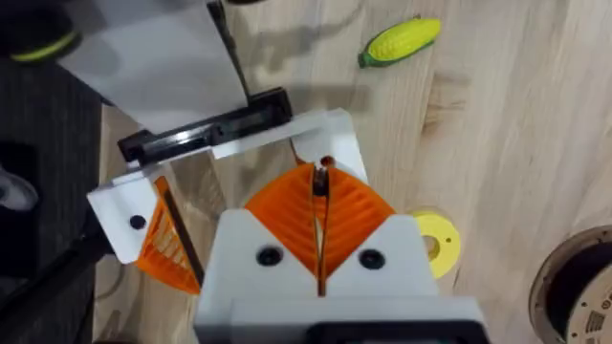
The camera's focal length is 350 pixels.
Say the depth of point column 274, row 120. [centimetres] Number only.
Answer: 20.4
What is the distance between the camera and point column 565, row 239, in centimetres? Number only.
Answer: 46.0
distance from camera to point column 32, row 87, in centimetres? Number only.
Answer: 114.2
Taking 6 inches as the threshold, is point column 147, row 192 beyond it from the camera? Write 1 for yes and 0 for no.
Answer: 1
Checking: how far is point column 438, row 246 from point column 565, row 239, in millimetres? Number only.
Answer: 179
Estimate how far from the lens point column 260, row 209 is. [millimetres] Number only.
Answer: 164
